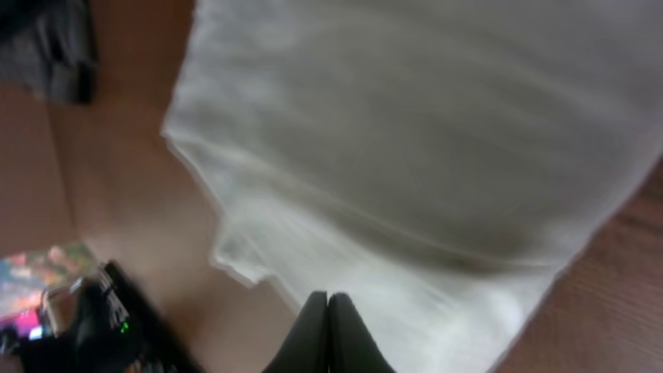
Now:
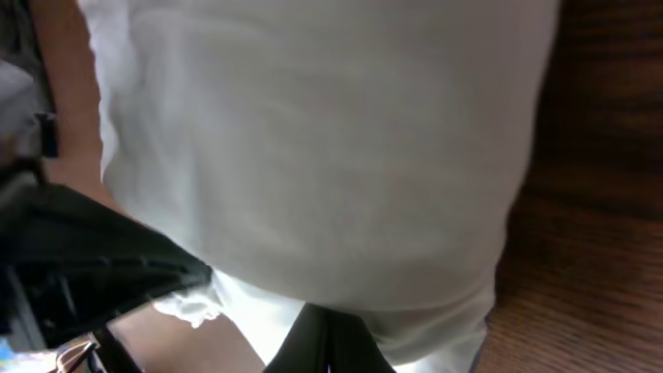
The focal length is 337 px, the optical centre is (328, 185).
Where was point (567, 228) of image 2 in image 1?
[627, 242]
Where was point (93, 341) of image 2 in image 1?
[111, 281]
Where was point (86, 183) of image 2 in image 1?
[126, 135]
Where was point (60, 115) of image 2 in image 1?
[101, 64]
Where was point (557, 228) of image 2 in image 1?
[620, 241]
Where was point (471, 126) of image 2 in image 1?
[569, 161]
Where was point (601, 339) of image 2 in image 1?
[636, 319]
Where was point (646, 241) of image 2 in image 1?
out of view
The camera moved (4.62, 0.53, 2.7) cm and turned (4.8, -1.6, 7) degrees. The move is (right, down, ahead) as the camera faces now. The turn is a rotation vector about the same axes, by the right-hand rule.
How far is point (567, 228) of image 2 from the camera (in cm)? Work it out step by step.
Same point in image 1: (627, 242)
Lens distortion: small
Without the rotation = (627, 242) rotated by (-4.8, 1.6, -7) degrees = (655, 234)
Disparity in x = 655 - 567 = 88 px
Pixels from centre = 655 - 328 = 327 px
Depth = (focal length * move right - pixels from centre * move ahead) / disparity = (337 * 4.62 - 327 * 2.7) / 88 = (1556.94 - 882.9) / 88 = 674.04 / 88 = 7.7 cm
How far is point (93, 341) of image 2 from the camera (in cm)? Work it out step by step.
Same point in image 1: (111, 281)
Lens distortion: small
Without the rotation = (111, 281) rotated by (-4.8, 1.6, -7) degrees = (133, 336)
Disparity in x = 133 - 93 = 40 px
Pixels from centre = 133 - 328 = -195 px
Depth = (focal length * move right - pixels from centre * move ahead) / disparity = (337 * 4.62 - (-195) * 2.7) / 40 = (1556.94 - (-526.5)) / 40 = 2083.44 / 40 = 52.1 cm
